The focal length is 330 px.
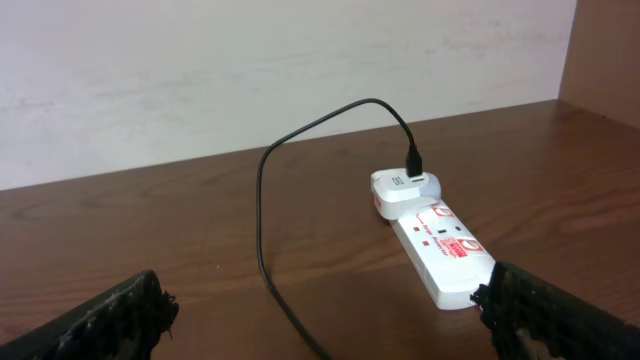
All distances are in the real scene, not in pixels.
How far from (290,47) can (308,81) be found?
0.209 feet

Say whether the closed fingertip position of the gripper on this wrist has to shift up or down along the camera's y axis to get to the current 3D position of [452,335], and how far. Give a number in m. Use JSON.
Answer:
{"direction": "down", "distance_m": 0.090}

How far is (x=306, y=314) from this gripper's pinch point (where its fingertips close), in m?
0.21

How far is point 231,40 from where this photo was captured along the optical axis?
1.709 feet

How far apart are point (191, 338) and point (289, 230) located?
0.512 feet

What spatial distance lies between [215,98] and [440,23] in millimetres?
405

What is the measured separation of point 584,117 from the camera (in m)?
0.56

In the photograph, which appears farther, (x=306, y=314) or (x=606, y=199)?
(x=606, y=199)

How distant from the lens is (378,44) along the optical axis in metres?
0.55

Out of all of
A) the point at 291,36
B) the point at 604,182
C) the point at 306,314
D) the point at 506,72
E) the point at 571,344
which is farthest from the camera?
the point at 506,72

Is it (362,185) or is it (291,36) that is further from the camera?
(291,36)

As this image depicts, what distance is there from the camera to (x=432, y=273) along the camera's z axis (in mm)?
282

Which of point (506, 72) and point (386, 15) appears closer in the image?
point (386, 15)

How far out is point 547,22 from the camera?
56.7 centimetres

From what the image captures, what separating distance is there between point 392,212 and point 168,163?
450 millimetres

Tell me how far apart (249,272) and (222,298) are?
0.124 ft

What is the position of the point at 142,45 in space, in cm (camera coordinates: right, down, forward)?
(-27.5, -21.0, 50.8)

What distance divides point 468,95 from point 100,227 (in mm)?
658

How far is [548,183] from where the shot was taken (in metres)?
0.41

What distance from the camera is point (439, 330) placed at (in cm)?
26.0

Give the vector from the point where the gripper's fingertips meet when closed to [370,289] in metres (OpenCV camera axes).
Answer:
(0.050, 0.069, 0.209)

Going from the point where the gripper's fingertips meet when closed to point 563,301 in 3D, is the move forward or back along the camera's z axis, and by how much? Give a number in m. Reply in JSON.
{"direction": "back", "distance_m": 0.027}

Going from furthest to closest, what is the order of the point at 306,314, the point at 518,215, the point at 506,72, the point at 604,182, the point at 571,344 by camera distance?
the point at 506,72, the point at 604,182, the point at 518,215, the point at 306,314, the point at 571,344

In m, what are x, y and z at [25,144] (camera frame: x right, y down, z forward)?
(-0.508, -0.059, 0.560)

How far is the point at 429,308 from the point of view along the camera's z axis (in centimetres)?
27.9

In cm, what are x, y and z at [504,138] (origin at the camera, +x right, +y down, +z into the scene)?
(30.9, -6.6, 53.2)

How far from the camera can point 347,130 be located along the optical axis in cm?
62.6
